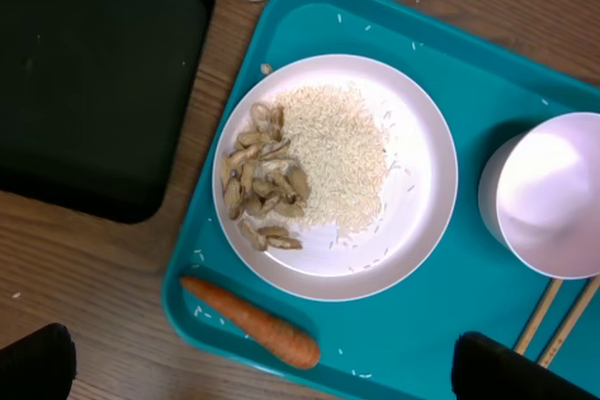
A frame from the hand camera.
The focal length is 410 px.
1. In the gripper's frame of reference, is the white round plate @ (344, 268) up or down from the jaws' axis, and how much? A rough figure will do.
Down by 13 centimetres.
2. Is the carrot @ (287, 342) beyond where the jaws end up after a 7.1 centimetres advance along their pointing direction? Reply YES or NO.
YES.
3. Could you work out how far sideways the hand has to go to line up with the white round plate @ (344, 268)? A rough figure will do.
Right by 6 centimetres.
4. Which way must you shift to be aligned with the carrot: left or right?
Right.
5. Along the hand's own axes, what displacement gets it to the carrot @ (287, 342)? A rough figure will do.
Right by 2 centimetres, then down by 17 centimetres, then forward by 17 centimetres.
